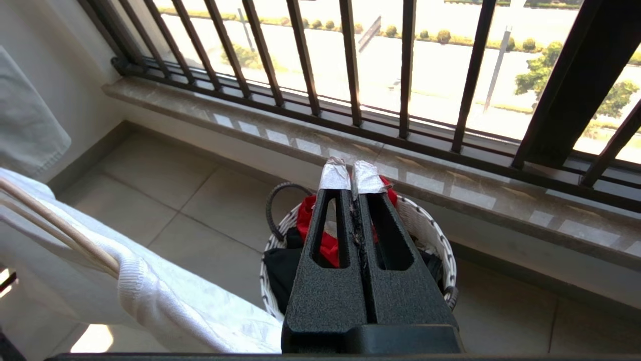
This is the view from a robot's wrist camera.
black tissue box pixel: No black tissue box visible.
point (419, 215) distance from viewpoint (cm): 69.2
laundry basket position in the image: (440, 236)
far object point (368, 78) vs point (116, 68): point (116, 68)
